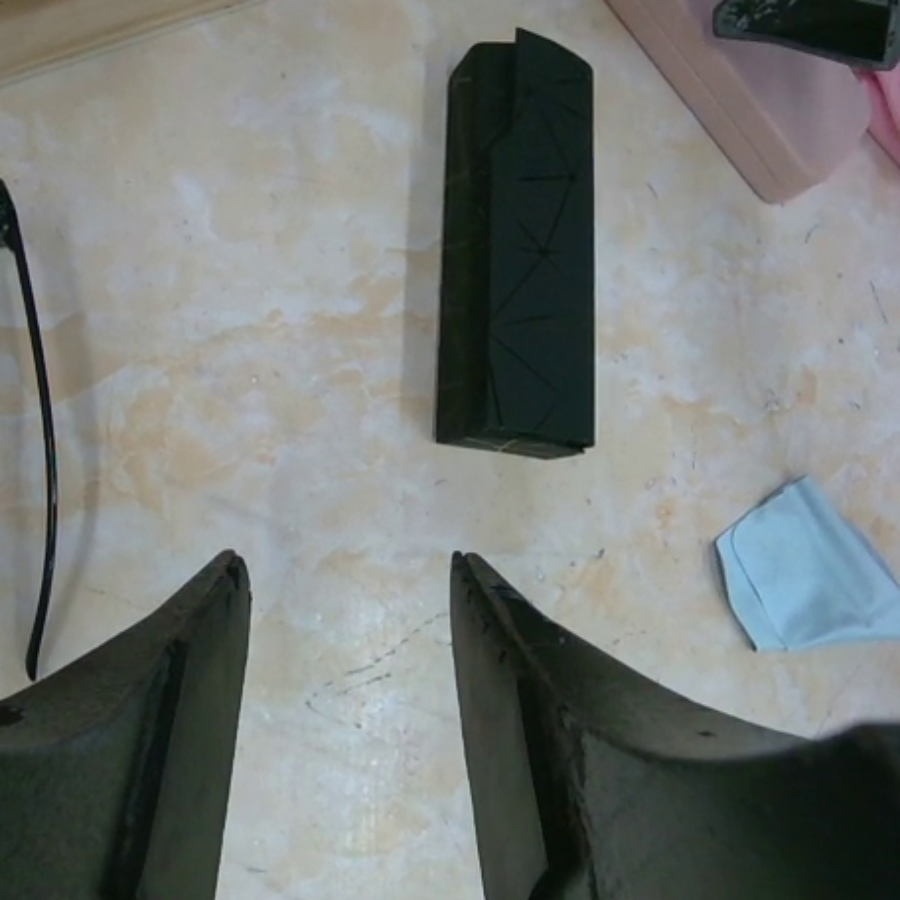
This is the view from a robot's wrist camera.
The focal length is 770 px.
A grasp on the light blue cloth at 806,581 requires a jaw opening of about 7.1 centimetres.
